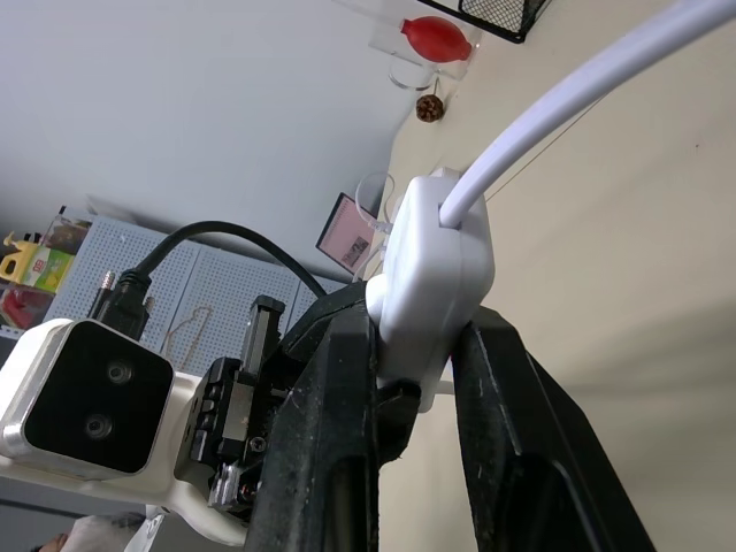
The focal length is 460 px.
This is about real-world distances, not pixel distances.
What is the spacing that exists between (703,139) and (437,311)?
0.194 metres

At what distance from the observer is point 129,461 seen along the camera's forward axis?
0.458 feet

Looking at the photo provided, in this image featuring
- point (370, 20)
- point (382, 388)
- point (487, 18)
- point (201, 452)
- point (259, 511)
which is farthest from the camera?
point (370, 20)

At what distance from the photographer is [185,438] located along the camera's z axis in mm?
158

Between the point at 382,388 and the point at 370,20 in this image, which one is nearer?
the point at 382,388

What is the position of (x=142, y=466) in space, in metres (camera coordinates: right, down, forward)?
(-0.070, 0.061, 0.143)

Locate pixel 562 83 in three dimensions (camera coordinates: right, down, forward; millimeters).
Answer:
(29, -27, 64)

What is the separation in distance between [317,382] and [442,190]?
0.040 metres

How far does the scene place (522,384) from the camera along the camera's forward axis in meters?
0.068

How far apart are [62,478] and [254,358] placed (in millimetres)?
68

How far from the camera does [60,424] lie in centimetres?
12.7

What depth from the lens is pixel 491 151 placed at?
0.231ft

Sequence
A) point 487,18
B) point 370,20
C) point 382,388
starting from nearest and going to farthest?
point 382,388 → point 487,18 → point 370,20

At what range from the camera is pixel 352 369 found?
6.9 centimetres

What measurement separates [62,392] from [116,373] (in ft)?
0.054

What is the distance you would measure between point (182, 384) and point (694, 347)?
0.635 ft

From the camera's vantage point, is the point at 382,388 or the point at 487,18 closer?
the point at 382,388

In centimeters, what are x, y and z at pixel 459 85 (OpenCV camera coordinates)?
(13.9, -27.0, 64.2)

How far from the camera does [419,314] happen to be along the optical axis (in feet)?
0.252

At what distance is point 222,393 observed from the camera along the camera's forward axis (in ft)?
0.495

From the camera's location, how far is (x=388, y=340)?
3.29 inches

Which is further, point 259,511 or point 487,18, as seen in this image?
point 487,18
